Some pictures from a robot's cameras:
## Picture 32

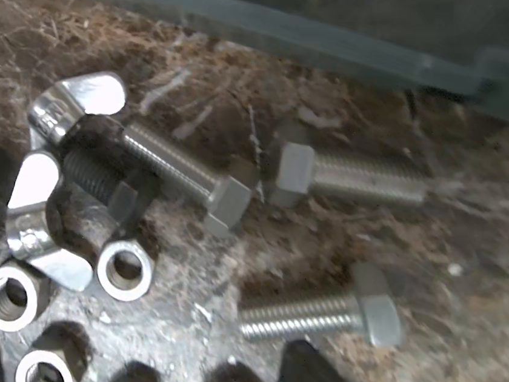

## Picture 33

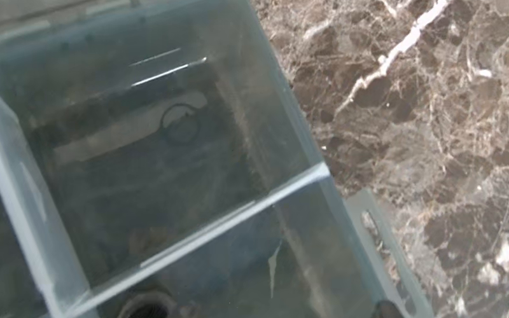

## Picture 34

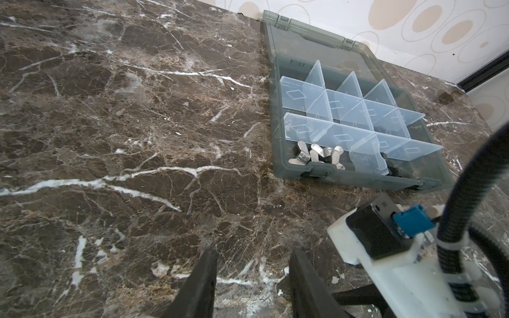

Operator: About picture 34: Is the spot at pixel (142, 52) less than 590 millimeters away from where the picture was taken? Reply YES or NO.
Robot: YES
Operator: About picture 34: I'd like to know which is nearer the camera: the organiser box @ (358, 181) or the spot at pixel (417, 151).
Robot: the organiser box @ (358, 181)
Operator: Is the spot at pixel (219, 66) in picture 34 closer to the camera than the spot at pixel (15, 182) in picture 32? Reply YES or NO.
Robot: NO
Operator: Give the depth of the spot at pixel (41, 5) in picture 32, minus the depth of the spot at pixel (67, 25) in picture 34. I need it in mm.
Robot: -124 millimeters
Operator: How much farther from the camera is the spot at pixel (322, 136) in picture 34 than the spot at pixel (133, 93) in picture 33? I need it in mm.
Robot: 106 millimeters
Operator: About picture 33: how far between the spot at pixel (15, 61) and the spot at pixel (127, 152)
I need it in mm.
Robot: 54 millimeters
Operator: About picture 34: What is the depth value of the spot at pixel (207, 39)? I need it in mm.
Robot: 340 millimeters
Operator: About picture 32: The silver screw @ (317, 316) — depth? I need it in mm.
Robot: 155 millimeters
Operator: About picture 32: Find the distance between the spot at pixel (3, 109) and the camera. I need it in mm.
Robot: 148 millimeters
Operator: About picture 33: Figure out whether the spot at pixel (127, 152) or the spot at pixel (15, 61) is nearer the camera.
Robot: the spot at pixel (15, 61)
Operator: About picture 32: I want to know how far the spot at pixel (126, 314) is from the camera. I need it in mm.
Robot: 164 millimeters
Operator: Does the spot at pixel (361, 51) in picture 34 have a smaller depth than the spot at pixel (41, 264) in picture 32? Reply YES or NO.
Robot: NO
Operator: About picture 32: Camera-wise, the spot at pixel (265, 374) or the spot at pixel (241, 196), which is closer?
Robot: the spot at pixel (241, 196)
